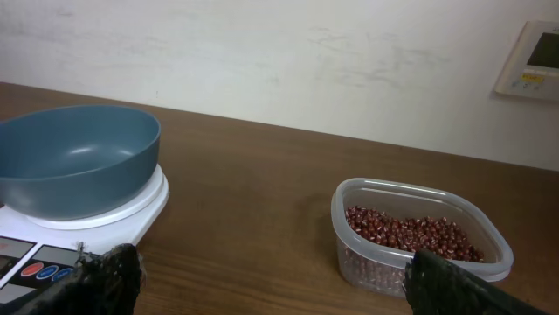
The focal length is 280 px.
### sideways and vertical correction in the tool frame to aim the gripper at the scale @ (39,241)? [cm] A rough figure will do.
left: 23 centimetres, down: 11 centimetres

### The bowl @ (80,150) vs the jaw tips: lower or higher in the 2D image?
higher

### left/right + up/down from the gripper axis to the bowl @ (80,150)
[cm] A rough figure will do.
left: 25 centimetres, down: 7 centimetres

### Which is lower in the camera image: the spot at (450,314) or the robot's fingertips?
the spot at (450,314)

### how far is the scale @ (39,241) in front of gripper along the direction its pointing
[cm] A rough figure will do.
14 centimetres

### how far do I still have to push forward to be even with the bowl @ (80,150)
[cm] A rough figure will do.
26 centimetres

